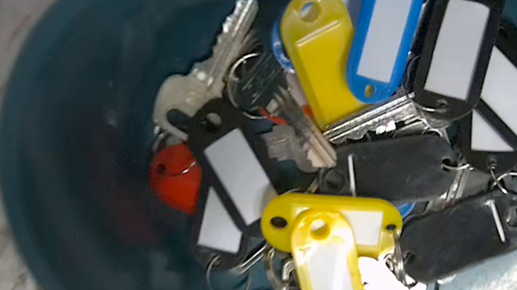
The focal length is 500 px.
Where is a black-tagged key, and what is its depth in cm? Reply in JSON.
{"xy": [478, 230], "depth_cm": 17.8}
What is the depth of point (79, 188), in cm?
14.1
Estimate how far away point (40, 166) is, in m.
0.125
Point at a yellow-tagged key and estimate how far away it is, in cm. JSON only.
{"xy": [319, 32], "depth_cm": 15.7}
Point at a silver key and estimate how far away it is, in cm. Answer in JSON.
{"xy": [186, 91], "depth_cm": 17.5}
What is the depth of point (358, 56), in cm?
16.0
